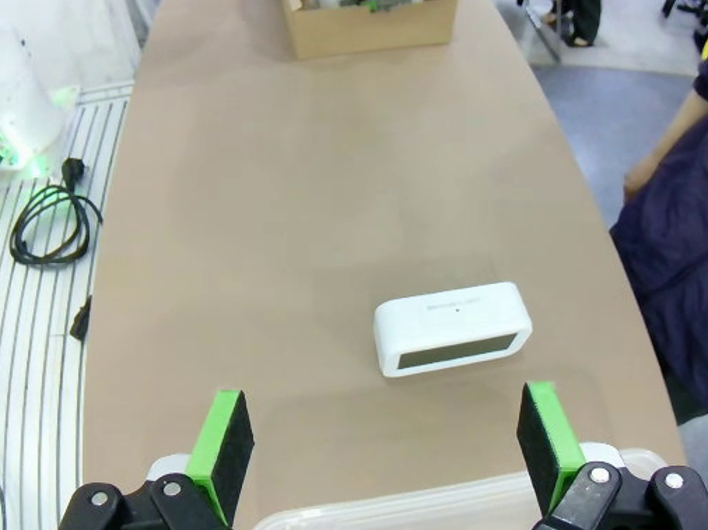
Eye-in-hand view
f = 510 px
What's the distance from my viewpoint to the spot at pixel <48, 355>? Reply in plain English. Approximately 0.609 m.
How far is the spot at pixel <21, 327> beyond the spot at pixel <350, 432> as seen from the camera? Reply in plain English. The spot at pixel <21, 327> is farther by 0.182 m.
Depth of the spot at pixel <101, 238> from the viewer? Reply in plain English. It's roughly 0.548 m from the lens.
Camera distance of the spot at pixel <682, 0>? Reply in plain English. Estimated at 2.540 m.
